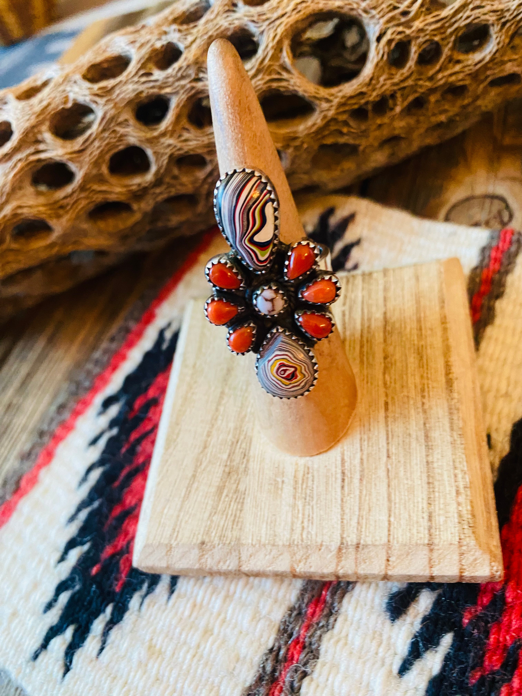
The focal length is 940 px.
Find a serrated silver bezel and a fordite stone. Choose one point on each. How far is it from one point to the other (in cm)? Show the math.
Serrated silver bezel: pixel (273, 203), depth ≈ 18.3 cm
Fordite stone: pixel (248, 216), depth ≈ 18.2 cm
Gap across the image ≈ 0.6 cm
Depth gap = 18.3 - 18.2 = 0.1 cm
Straight-line distance = sqrt(gap across the image^2 + depth gap^2) = sqrt(0.6^2 + 0.1^2) = 0.6 cm
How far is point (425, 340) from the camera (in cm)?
22.6
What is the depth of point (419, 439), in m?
0.210
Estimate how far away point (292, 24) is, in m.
0.233
